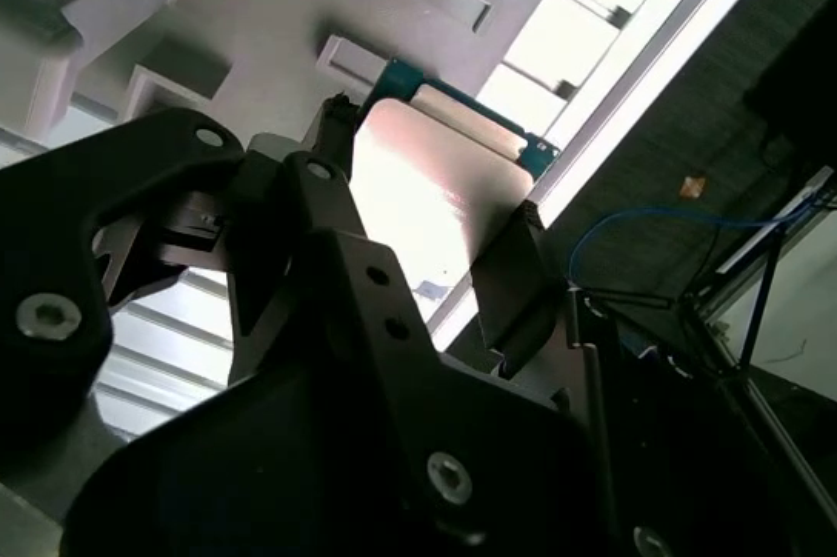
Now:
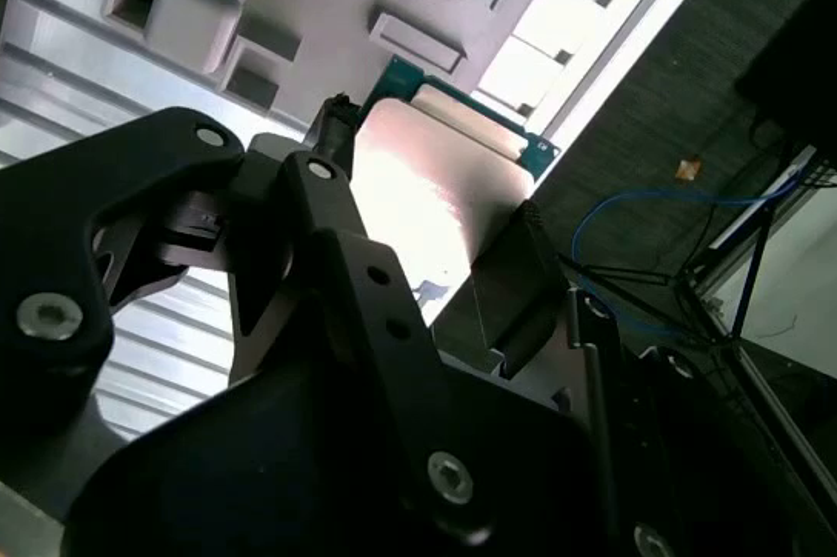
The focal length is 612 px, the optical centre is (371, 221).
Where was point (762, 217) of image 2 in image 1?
[773, 239]
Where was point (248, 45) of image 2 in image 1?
[151, 77]
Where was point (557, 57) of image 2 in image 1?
[558, 90]
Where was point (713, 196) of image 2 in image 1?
[719, 215]
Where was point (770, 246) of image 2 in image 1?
[780, 267]
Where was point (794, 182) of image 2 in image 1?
[808, 204]
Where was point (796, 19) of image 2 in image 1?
[811, 29]
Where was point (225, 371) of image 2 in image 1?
hidden
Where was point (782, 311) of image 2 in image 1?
[790, 336]
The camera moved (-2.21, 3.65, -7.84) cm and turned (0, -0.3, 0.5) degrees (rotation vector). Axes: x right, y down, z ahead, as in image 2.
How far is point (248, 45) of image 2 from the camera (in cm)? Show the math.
In image 1: (151, 77)
Lens distortion: small
Without the rotation = (151, 77) rotated by (0, 0.3, -0.5) degrees = (153, 79)
Shift in x = 153 - 248 = -95 px
Pixels from centre = 153 - 371 = -218 px
Depth = (focal length · move right - pixels from centre · move ahead) / shift = (612 · (-2.21) - (-218) · (-7.84)) / (-95) = (-1352.52 - 1709.12) / (-95) = -3061.64 / (-95) = 32.2 cm
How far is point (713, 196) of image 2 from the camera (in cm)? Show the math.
In image 1: (719, 215)
Lens distortion: small
Without the rotation = (719, 215) rotated by (0, 0.3, -0.5) degrees = (723, 212)
Shift in y = 212 - 196 = 16 px
Pixels from centre = 212 - 221 = -9 px
Depth = (focal length · move down - pixels from centre · move ahead) / shift = (612 · 3.65 - (-9) · (-7.84)) / 16 = (2233.8 - 70.56) / 16 = 2163.24 / 16 = 135.2 cm
